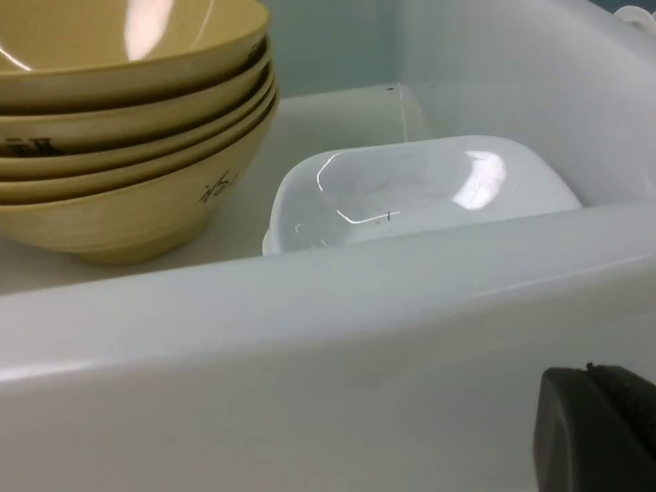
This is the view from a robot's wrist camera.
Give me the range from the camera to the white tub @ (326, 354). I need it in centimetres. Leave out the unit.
12.9
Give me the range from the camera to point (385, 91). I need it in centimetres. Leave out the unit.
56.3
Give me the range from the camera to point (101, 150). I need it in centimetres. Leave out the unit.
29.2
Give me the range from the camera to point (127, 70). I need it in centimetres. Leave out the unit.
27.6
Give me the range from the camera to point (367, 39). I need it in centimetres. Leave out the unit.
54.5
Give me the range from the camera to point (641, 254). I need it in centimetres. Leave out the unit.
13.3
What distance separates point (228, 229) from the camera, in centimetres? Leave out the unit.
41.2
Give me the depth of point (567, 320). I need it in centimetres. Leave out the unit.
13.5
